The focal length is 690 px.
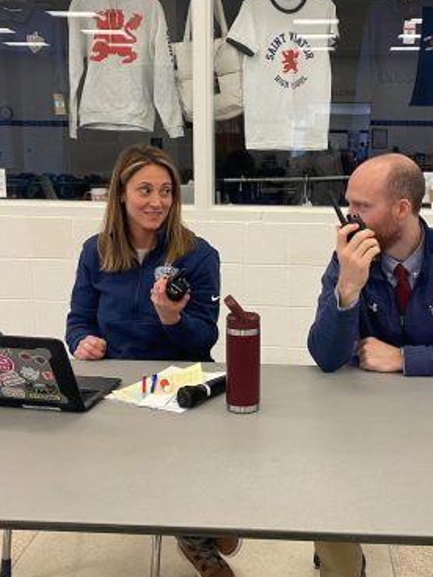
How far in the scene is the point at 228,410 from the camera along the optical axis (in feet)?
4.79

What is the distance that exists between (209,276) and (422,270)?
2.14 ft

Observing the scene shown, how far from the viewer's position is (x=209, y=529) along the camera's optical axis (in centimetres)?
100

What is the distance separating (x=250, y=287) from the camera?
3108 millimetres

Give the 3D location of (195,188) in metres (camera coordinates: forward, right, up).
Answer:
(3.18, -0.09, 0.45)

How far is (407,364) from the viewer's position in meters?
1.66

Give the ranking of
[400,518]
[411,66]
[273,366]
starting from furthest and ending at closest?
[411,66], [273,366], [400,518]

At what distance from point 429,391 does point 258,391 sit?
42cm

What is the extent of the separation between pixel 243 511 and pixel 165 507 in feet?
0.40

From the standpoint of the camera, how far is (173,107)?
10.5 ft

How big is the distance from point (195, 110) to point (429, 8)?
1.13m

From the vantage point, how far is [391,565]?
6.82 feet

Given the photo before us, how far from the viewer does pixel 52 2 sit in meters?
3.30

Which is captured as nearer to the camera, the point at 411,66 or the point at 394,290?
the point at 394,290

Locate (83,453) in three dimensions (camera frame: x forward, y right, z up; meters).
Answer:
(1.26, -0.24, -0.30)

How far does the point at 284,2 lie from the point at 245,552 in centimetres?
232

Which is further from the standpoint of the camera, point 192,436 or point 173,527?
point 192,436

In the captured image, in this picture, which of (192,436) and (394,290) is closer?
(192,436)

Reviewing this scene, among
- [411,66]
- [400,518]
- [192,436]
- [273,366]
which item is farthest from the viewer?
[411,66]

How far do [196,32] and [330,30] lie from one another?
1.97ft

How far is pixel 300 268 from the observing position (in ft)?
10.0

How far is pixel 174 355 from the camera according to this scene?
2091 millimetres

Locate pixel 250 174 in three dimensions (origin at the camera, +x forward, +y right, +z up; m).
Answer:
(3.23, 0.16, 0.53)
